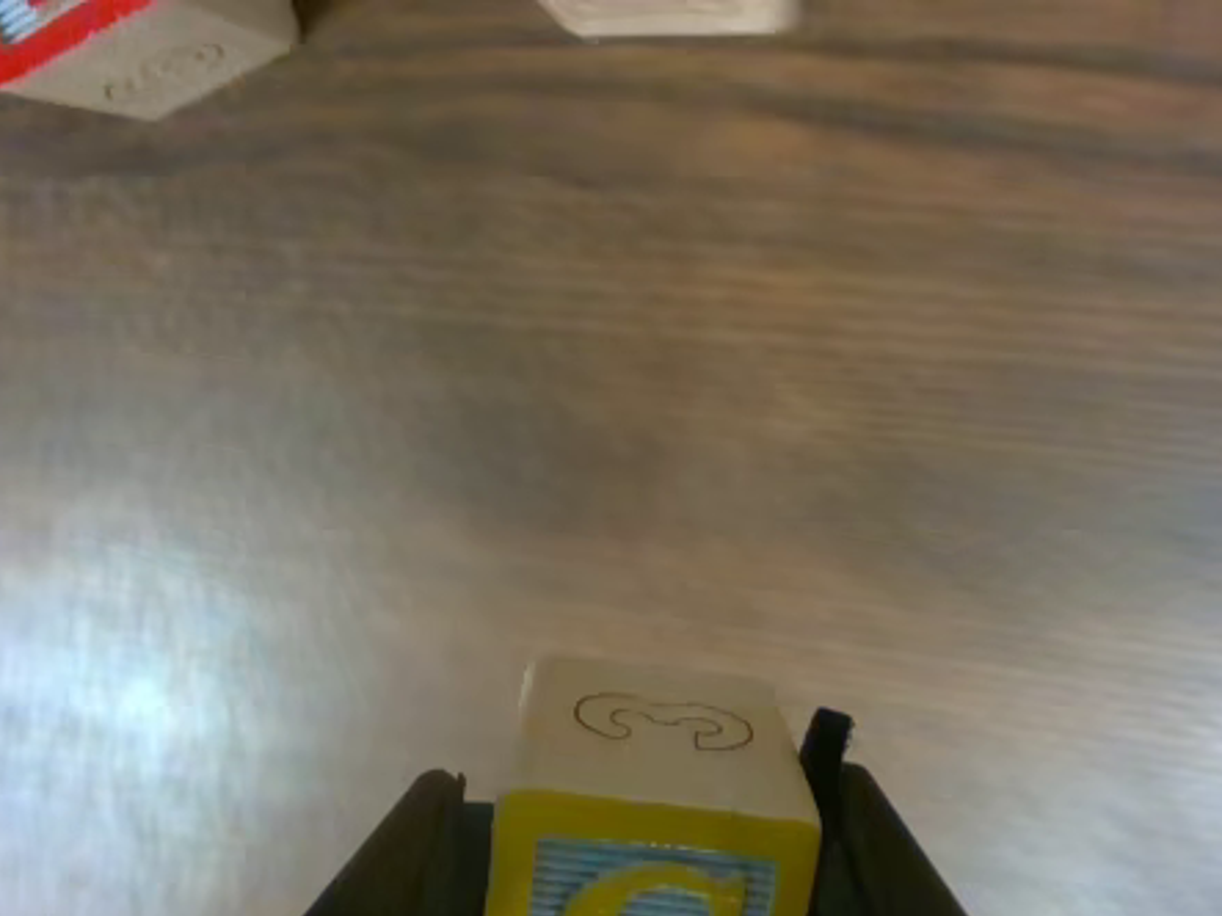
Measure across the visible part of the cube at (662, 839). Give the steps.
Actual size ≈ 2.8 cm
Opposite edges: (494, 822), (815, 855)
Size in pixels = sqrt((815 - 494)^2 + (855 - 822)^2) = 323 px
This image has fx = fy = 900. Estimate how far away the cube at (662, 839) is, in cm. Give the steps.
Depth = focal length * actual size / size in pixels = 900 * 2.8 / 323 = 7.8 cm
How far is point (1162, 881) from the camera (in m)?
0.142
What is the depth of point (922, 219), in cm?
12.3
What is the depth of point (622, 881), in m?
0.079
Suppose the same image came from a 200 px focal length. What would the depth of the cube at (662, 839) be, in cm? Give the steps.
Depth = focal length * actual size / size in pixels = 200 * 2.8 / 323 = 1.7 cm
